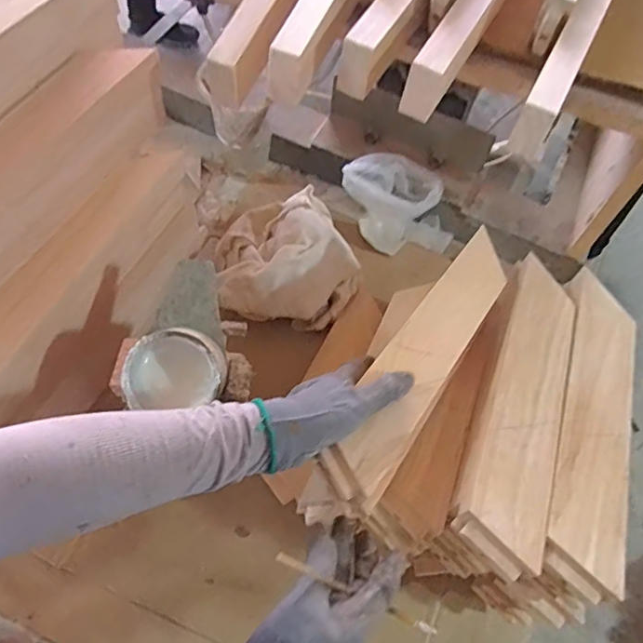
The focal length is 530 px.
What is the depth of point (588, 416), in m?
0.463
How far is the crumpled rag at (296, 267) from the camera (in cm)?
67.6
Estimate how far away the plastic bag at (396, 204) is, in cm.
75.4
